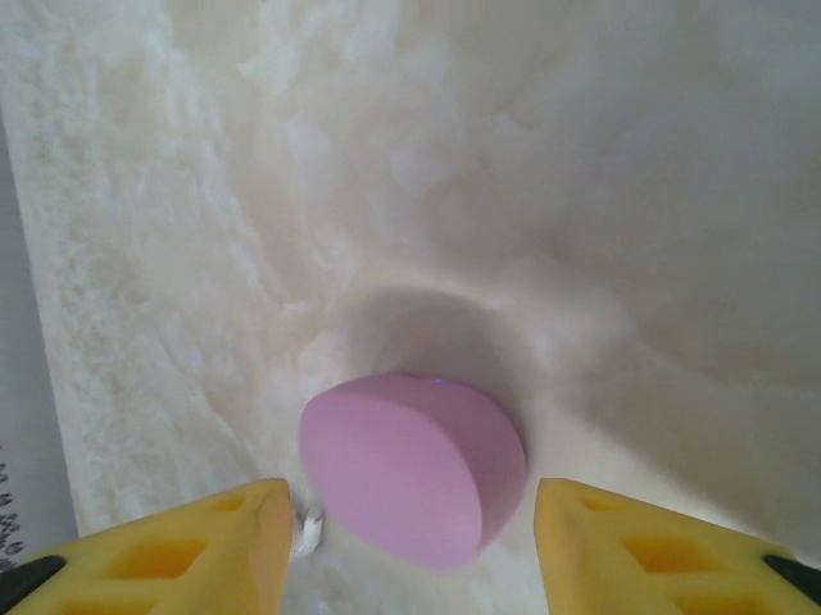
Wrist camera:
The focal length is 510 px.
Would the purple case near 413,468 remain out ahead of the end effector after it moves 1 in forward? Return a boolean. False
